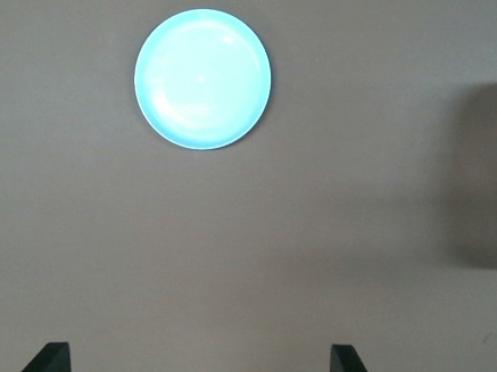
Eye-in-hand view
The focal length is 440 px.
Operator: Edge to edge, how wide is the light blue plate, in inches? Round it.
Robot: approximately 7 in
